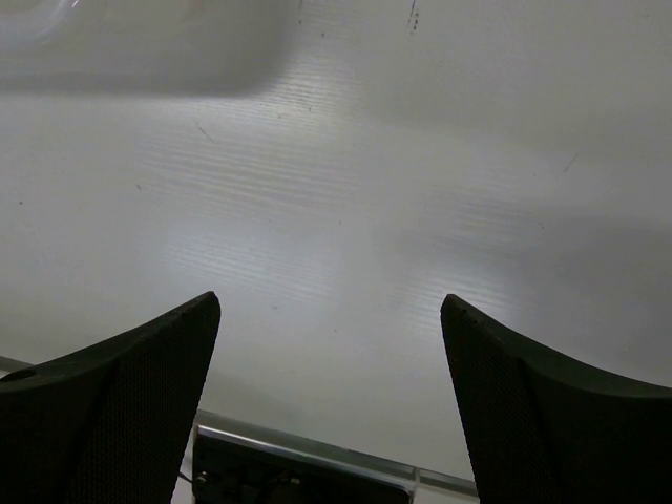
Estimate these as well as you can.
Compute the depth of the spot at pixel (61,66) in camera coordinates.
29.6 cm

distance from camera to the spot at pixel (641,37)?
22.9 cm

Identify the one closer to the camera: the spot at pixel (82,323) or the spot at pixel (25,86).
The spot at pixel (25,86)

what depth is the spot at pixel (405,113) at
26.4 cm

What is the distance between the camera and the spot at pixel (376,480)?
35.5 cm

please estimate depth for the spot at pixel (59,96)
30.4 cm

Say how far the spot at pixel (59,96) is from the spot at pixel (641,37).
38.7 cm

